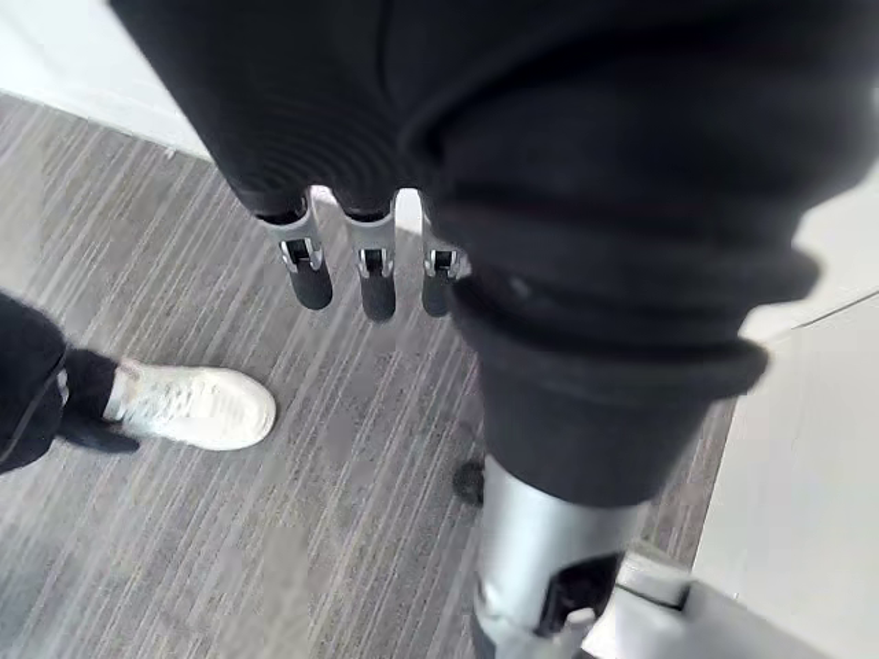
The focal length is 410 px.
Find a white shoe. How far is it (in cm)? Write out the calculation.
Location: (206, 408)
Opposite edges: (185, 442), (198, 368)
Size in pixels = √((198 - 185)² + (442 - 368)²) = 75 px
Real size ≈ 9.9 cm
Depth = focal length × real size / size in pixels = 410 × 9.9 / 75 = 54.1 cm
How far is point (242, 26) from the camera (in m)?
0.054
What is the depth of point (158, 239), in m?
0.662
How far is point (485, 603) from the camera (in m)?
0.114
